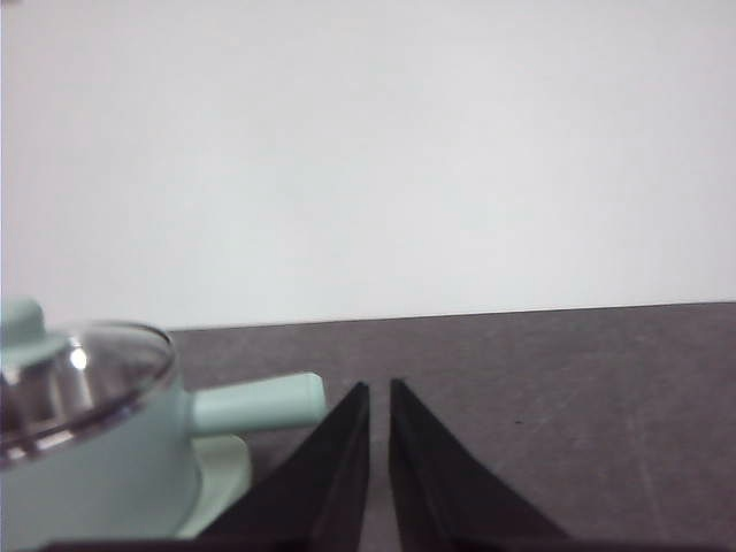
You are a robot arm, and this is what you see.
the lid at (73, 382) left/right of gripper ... Left
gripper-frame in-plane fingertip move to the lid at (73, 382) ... 18 cm to the left / 10 cm down
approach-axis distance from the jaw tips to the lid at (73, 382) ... 16 cm
